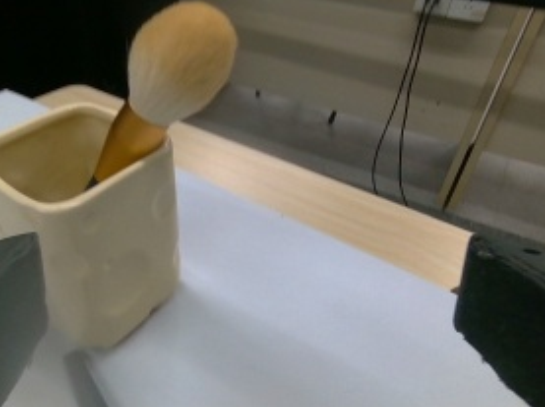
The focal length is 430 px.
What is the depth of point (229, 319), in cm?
26.3
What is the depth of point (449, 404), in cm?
22.1
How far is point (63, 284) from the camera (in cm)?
20.1
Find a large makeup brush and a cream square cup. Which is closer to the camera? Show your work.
Large makeup brush: pixel (181, 54), depth ≈ 16.9 cm
Cream square cup: pixel (107, 225), depth ≈ 19.3 cm
Depths: 16.9 < 19.3
Answer: large makeup brush
